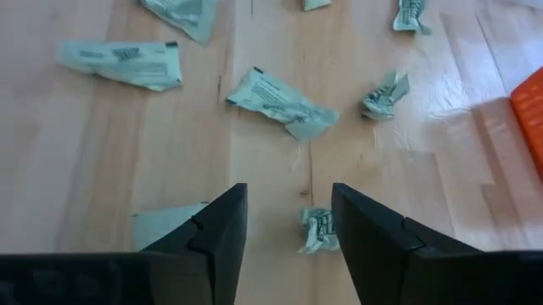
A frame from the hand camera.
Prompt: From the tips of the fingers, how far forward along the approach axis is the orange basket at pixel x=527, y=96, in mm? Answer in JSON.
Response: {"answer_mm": 111}

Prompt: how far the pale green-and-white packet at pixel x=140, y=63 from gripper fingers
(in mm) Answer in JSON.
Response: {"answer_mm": 111}

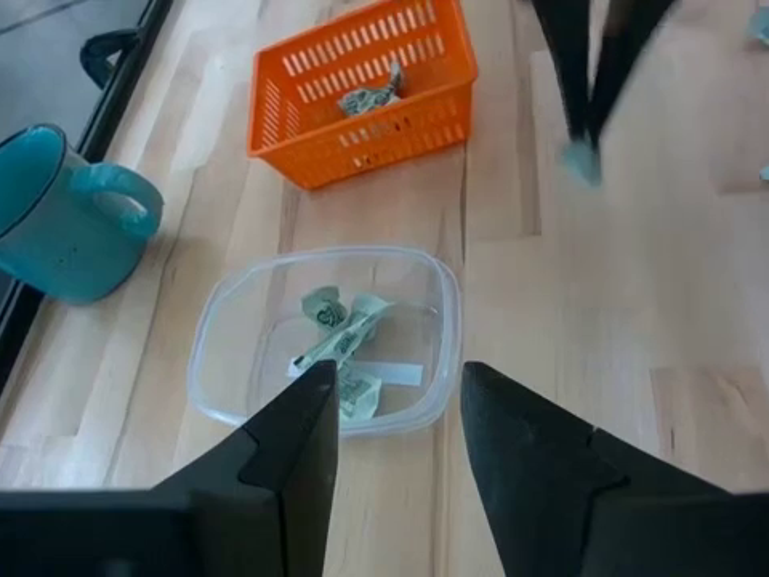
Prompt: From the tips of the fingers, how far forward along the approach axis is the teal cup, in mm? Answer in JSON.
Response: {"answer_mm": 246}

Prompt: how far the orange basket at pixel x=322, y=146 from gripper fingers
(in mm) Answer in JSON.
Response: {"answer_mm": 251}

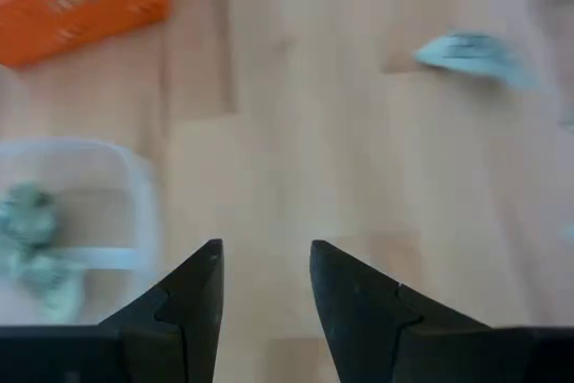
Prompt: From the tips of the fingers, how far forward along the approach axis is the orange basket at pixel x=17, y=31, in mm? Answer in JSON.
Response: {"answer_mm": 136}

